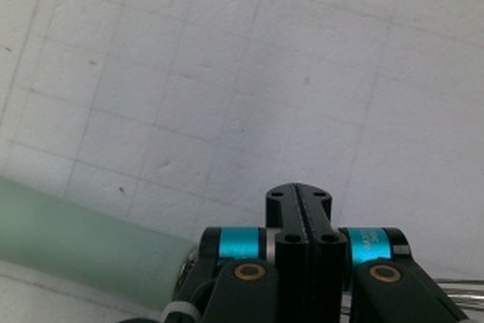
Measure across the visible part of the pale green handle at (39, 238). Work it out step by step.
Actual size ≈ 2.4 cm
Edge pixels: (31, 267), (52, 198)
Size in pixels = sqrt((52 - 31)^2 + (267 - 198)^2) = 72 px
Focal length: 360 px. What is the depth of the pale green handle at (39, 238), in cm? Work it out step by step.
Distance from the camera = focal length * actual size / size in pixels = 360 * 2.4 / 72 = 12.0 cm
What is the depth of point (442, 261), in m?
0.120
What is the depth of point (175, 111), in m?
0.124
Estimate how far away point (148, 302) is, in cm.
10.2
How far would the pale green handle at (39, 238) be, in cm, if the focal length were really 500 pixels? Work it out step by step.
Distance from the camera = focal length * actual size / size in pixels = 500 * 2.4 / 72 = 16.7 cm
